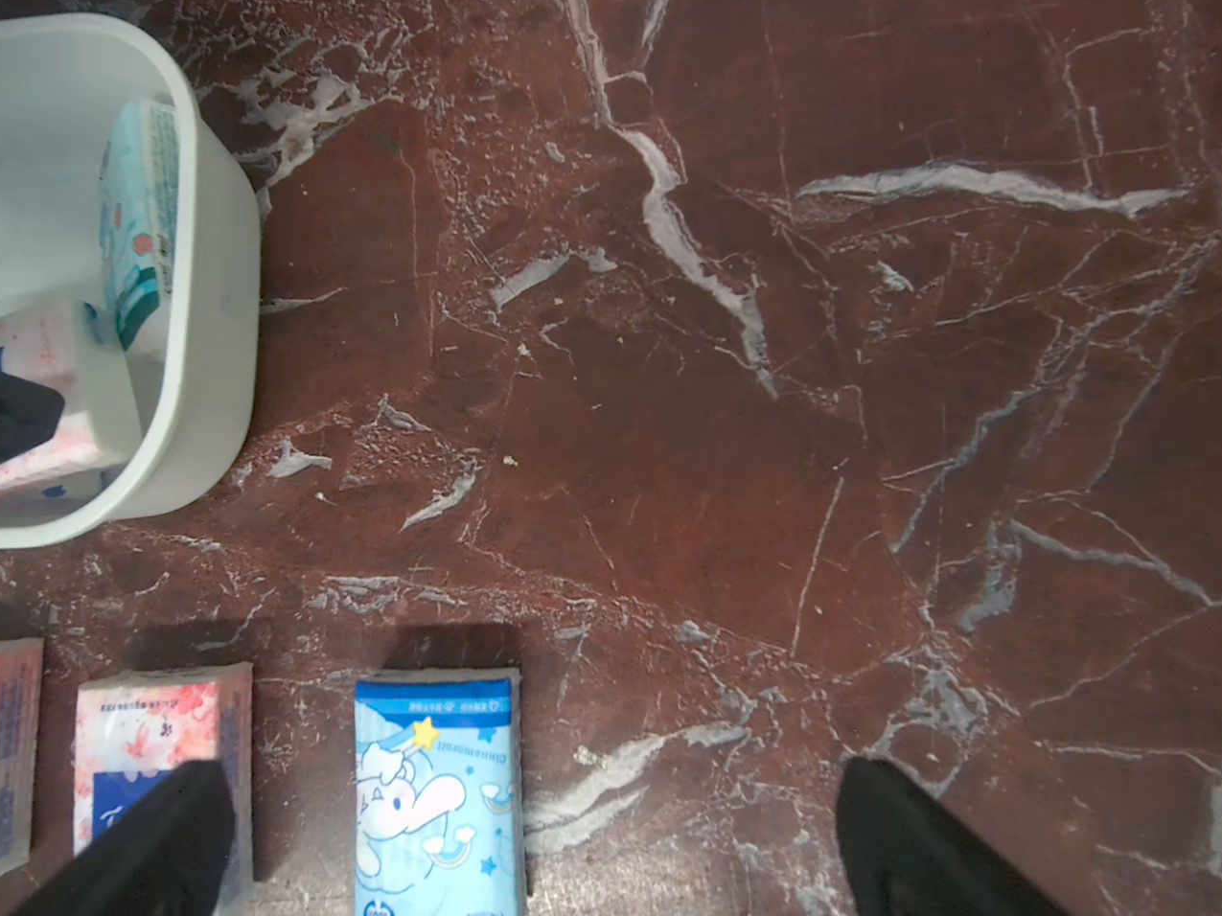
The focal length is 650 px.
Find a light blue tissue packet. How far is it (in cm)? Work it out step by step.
Location: (441, 881)
Edges: (357, 809), (519, 809)
Span in the image = 519 - 357 = 162 px
Physical span ≈ 5.2 cm
Distance = focal length · physical span / span in the image = 650 · 5.2 / 162 = 20.9 cm
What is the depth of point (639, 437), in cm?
24.0
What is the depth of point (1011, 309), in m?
0.230
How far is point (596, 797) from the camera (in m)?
0.225
